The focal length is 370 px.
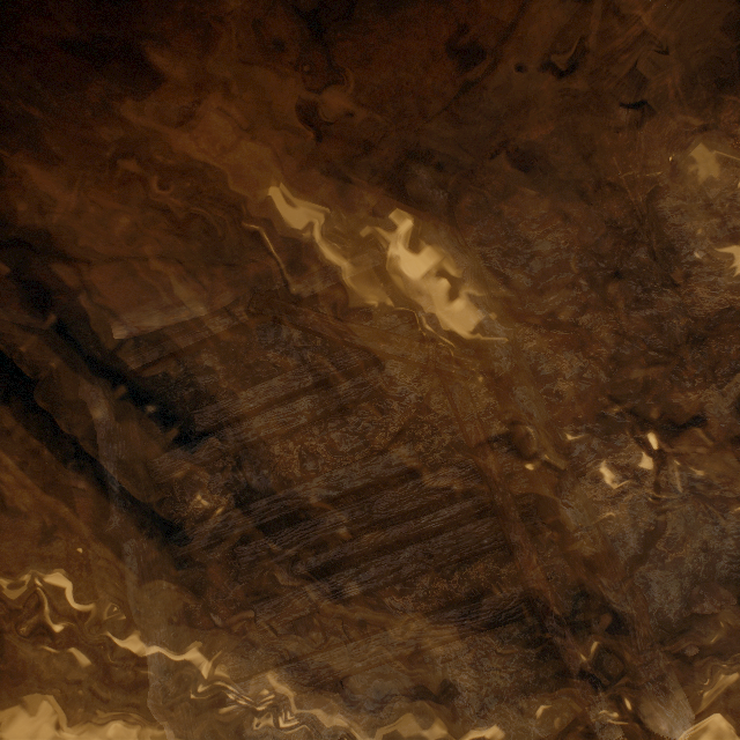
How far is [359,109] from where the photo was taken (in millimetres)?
2357

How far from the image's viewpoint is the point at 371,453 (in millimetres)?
3438

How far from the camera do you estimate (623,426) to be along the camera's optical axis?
11.7ft

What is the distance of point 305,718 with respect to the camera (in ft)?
11.9

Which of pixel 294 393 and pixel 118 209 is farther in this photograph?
pixel 294 393

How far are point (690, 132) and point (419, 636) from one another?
15.8 feet

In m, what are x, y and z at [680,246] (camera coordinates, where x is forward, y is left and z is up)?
(3.40, -2.85, 1.13)

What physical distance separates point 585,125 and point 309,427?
350 cm

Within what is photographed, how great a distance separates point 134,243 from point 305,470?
92.1 inches

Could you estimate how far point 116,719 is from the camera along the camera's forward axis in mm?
2830

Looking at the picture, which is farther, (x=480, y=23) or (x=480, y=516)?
(x=480, y=516)

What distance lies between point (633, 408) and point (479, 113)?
9.68 ft

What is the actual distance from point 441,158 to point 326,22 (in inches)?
67.3

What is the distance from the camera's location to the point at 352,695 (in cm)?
360

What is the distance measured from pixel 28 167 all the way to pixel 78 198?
0.89 feet

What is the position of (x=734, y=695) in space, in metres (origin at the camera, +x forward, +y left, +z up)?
(2.55, -2.52, -2.25)

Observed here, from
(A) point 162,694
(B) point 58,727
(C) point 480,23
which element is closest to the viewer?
(C) point 480,23

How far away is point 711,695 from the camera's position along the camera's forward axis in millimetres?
2607

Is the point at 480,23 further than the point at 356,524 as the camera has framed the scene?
No

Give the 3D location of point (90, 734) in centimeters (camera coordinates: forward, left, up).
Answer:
(264, 200, -261)

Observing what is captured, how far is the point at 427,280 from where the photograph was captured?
354 centimetres

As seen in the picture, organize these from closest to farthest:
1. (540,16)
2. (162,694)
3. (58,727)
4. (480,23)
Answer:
(480,23) < (540,16) < (58,727) < (162,694)

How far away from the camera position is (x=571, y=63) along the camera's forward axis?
2.63 m
